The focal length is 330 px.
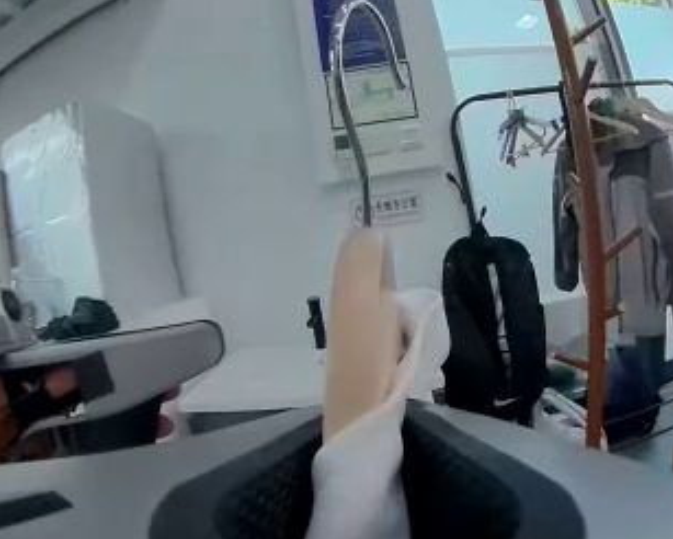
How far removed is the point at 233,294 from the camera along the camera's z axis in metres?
1.221

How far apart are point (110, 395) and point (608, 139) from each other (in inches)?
52.58

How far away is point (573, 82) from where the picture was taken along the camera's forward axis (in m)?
0.422

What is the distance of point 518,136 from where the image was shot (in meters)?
1.026

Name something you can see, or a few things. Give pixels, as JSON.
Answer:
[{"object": "hanger hook", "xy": [336, 77]}]

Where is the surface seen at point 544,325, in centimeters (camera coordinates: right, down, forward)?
(62.7, 18.4, 89.2)

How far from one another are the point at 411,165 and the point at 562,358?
2.483 feet

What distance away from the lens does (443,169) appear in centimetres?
104.4

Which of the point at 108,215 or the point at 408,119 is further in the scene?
the point at 408,119

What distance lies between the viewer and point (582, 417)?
1073mm

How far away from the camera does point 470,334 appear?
3.001 ft

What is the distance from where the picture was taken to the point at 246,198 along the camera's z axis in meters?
1.166

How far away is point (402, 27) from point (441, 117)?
37.0 cm

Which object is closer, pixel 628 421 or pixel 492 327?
pixel 492 327

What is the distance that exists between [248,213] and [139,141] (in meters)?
0.485

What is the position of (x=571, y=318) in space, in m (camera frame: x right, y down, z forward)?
(1.135, 0.267, 1.388)

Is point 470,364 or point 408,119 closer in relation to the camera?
point 470,364

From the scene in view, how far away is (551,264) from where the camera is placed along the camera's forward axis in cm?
133.1
